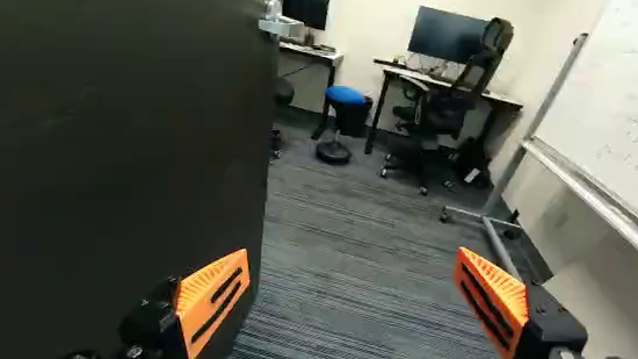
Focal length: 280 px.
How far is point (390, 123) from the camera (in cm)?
317.2
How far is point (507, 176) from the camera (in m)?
1.767
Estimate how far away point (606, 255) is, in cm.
112.0
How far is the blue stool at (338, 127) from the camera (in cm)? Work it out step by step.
Actual span ≈ 63.0 cm
Edge pixels: (328, 161), (352, 87)
Span in pixels = √((352 − 328)² + (161 − 87)²) = 78 px
Depth = focal length × actual span / span in pixels = 280 × 63.0 / 78 = 226.2 cm
